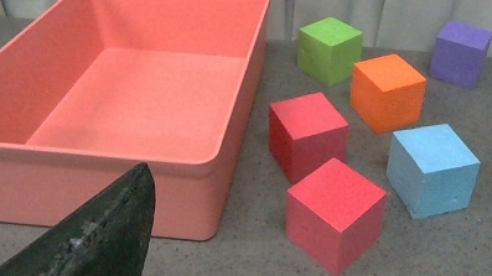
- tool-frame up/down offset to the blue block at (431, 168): 8.1 in down.
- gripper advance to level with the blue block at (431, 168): 10.3 in.
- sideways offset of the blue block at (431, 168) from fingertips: 3.7 in to the right.
